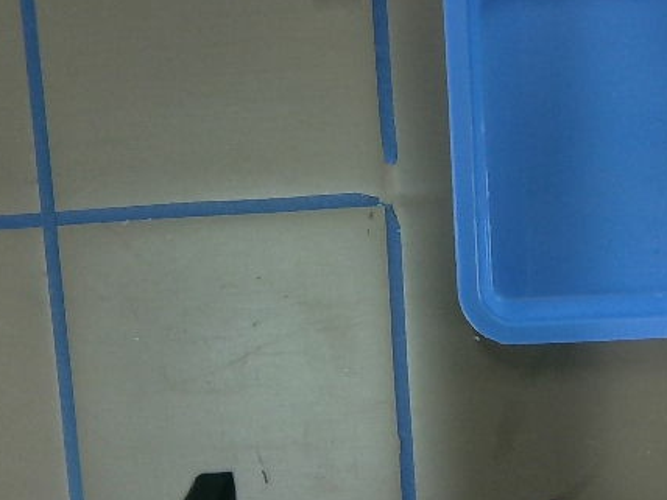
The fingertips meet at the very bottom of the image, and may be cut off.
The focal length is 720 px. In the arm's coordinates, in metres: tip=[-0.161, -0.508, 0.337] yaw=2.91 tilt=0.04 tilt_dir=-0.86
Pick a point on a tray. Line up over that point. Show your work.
Tray: at (463, 153)
Where the gripper would land: (437, 258)
Gap right in the picture ≈ 0.017 m
Gap up in the picture ≈ 0.074 m
Picture right, in the arm's axes = (cos(yaw), sin(yaw)) = (cos(2.91), sin(2.91)) = (-0.973, 0.230)
Picture up, in the arm's axes = (-sin(yaw), cos(yaw)) = (-0.230, -0.973)
Move = gap right × picture right + gap up × picture up = 0.017 × (-0.973, 0.230) + 0.074 × (-0.230, -0.973) = (-0.034, -0.068) m
Target = tip + move = (-0.161, -0.508) + (-0.034, -0.068) = (-0.195, -0.576) m
Distance to move = √((-0.034)² + (-0.068)²) = 0.076 m
Lined up before the move (within 0.02 m)? 0.076 ≥ 0.02, so no
